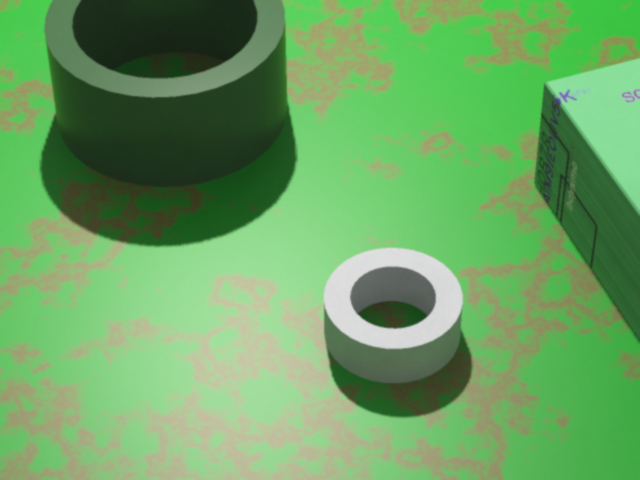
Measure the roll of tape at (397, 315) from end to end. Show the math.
Real size ≈ 5.0 cm
Edges: (324, 315), (461, 315)
Size in the image = 461 − 324 = 137 px
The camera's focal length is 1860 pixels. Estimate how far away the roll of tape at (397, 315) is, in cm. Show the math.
Depth = focal length × real size ÷ size in the image = 1860 × 5.0 ÷ 137 = 67.9 cm
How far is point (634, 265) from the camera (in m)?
0.686
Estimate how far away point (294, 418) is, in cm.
67.4
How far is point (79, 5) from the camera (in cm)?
77.2
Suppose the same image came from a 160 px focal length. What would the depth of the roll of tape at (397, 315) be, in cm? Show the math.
Depth = focal length × real size ÷ size in the image = 160 × 5.0 ÷ 137 = 5.8 cm
